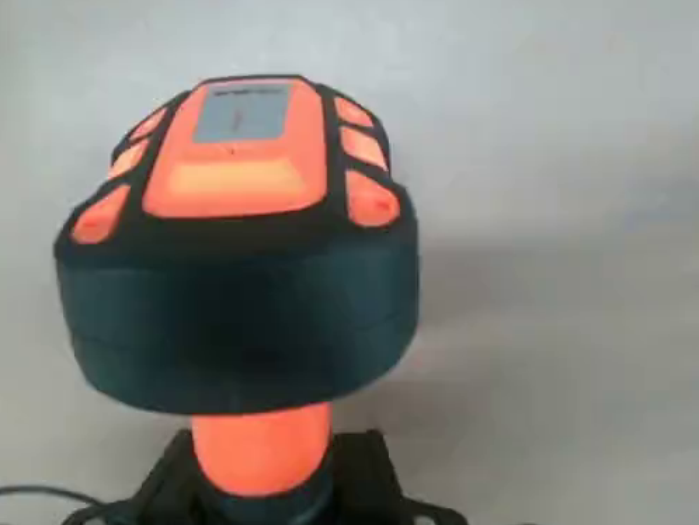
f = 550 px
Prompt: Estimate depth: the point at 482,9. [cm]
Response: 18.9

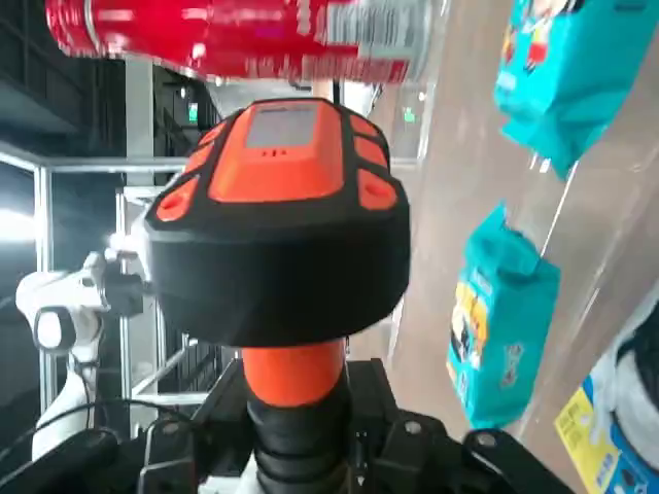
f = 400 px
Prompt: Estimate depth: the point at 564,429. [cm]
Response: 20.3

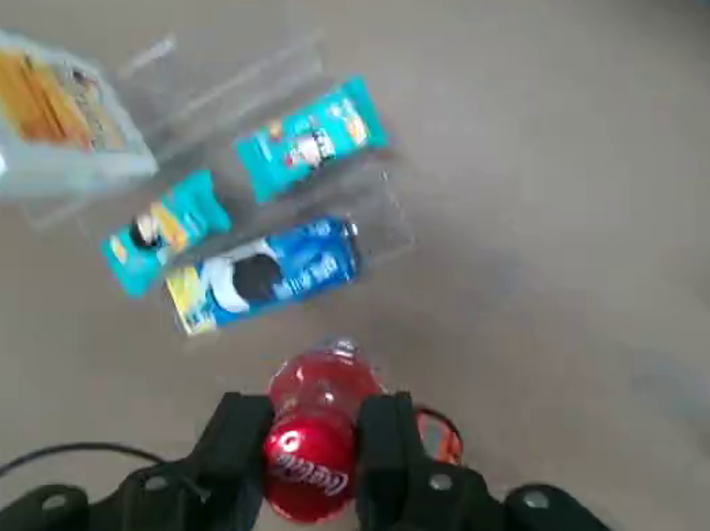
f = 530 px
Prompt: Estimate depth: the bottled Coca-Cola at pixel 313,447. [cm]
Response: 12.3

